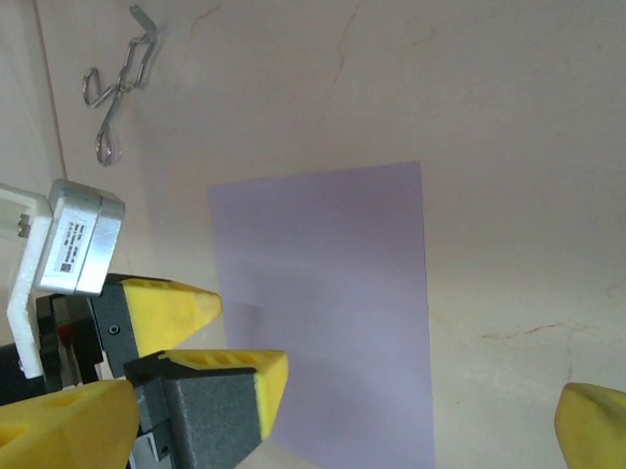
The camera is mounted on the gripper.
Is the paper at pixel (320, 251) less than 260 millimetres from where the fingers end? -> yes
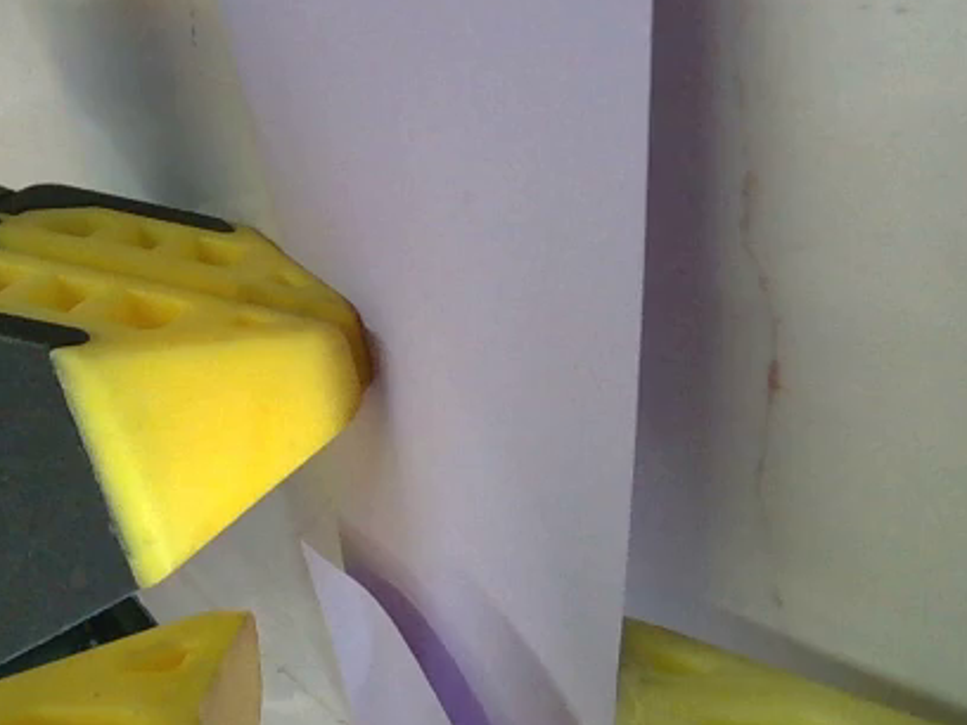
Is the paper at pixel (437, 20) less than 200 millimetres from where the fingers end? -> yes
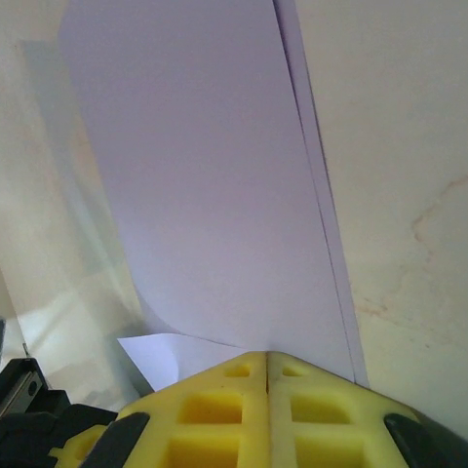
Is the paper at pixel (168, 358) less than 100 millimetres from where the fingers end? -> yes
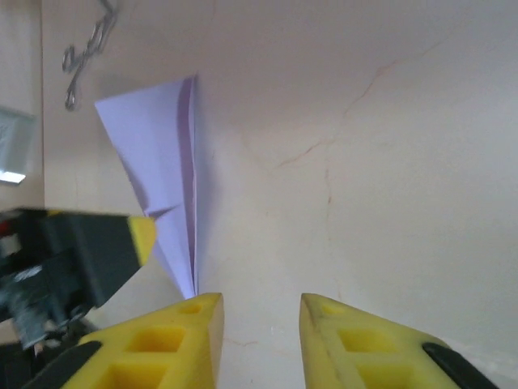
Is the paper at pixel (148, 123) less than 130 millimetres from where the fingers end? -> no
